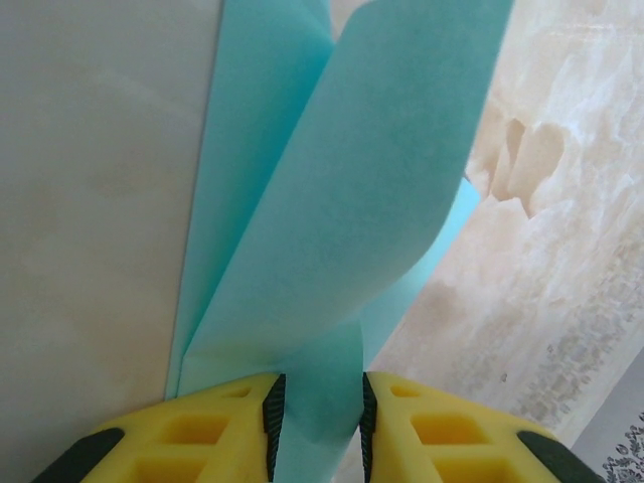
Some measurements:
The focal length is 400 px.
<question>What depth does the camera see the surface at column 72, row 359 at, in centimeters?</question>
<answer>Around 6.1 centimeters.</answer>
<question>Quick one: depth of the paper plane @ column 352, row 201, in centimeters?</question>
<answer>Around 6.1 centimeters.</answer>
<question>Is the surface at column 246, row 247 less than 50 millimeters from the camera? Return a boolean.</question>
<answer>False</answer>
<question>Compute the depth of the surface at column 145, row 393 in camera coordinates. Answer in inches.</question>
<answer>Around 2.8 inches.</answer>
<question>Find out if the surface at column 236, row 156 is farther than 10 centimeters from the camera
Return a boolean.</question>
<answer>False</answer>
